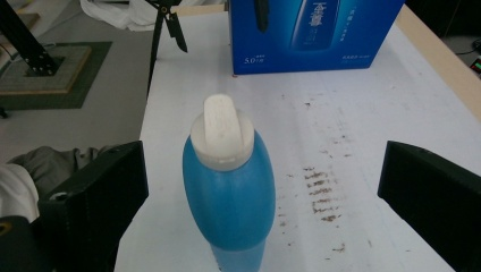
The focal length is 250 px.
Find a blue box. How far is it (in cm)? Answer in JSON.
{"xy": [311, 34], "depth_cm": 37.6}
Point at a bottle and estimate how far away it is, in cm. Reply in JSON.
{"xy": [229, 192], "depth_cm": 12.6}
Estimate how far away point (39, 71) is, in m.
1.41
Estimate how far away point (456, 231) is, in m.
0.07
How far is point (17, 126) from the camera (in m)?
1.23
